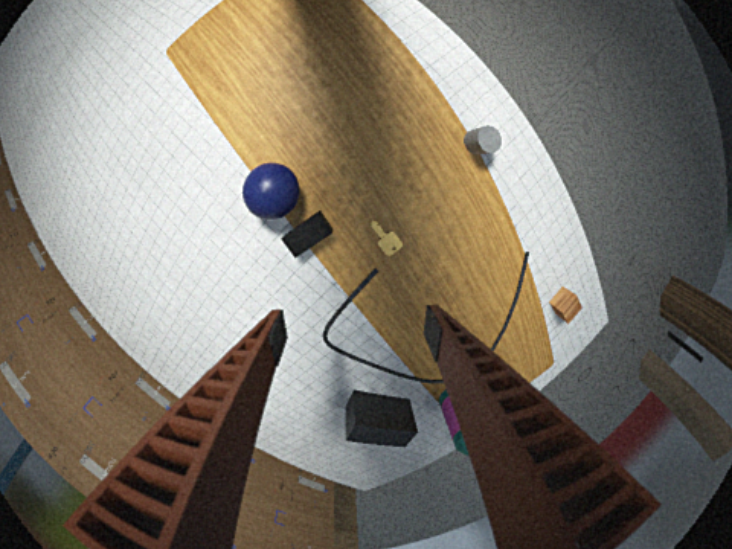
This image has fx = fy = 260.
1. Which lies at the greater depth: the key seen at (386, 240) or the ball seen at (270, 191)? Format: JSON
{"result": "key"}
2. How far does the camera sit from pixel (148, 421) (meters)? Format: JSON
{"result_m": 0.327}
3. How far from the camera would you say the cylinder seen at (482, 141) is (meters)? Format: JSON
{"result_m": 0.199}
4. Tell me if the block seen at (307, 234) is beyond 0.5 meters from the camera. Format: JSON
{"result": false}
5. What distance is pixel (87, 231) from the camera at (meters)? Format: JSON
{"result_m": 0.219}
